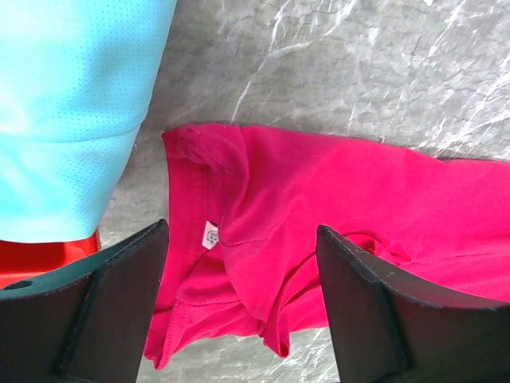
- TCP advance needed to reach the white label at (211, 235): 0.049 m
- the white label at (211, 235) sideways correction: Left by 0.028 m
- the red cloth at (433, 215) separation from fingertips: 0.234 m
